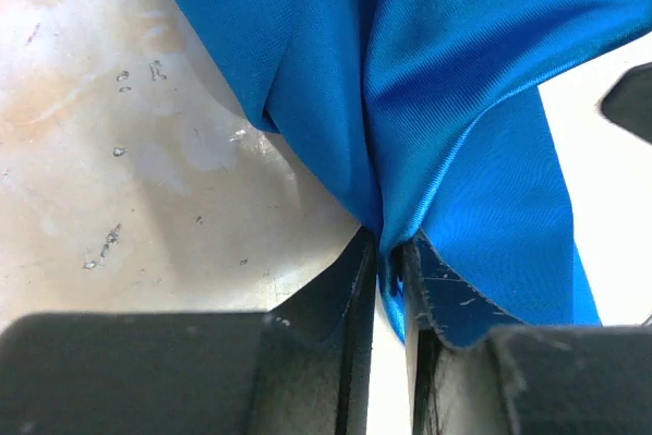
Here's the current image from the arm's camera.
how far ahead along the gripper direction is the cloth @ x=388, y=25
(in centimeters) 1.7
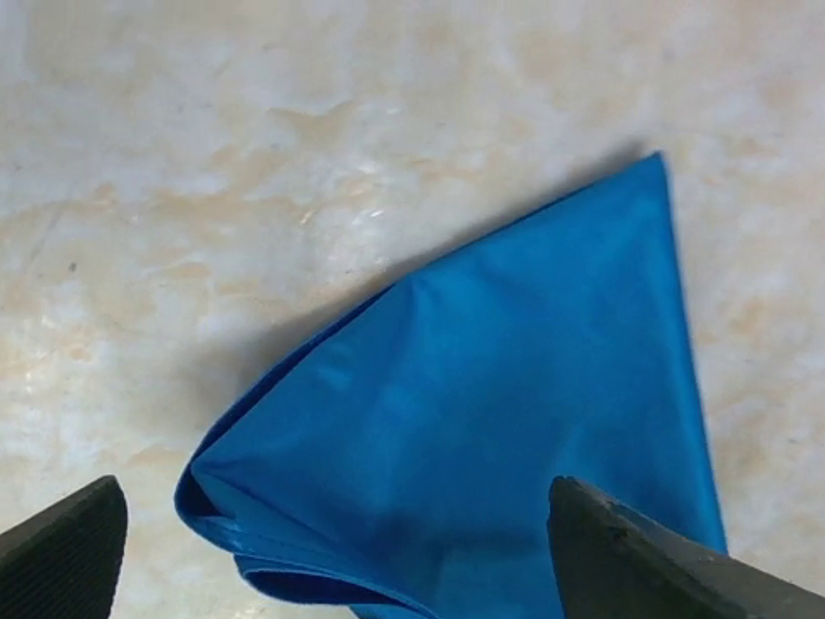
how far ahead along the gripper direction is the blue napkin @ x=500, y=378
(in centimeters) 11.6
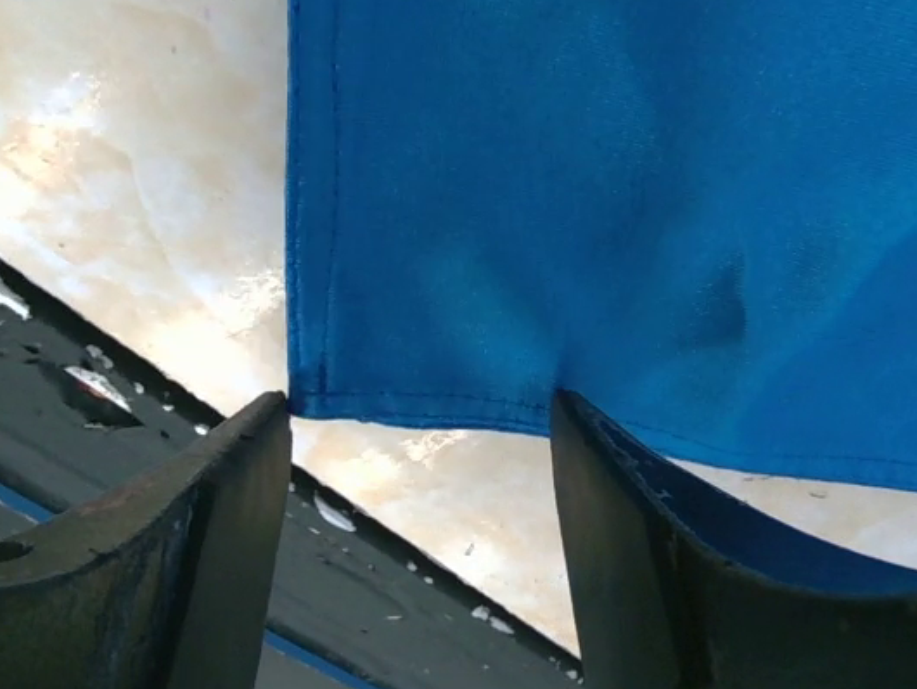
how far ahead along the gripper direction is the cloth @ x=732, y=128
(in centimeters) 1.2
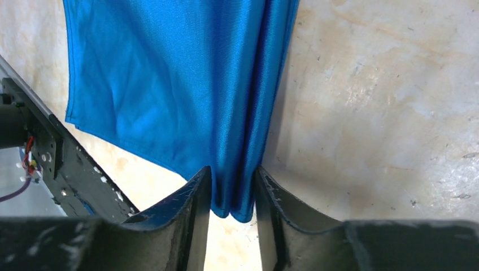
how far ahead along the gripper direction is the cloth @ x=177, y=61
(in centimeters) 7.4
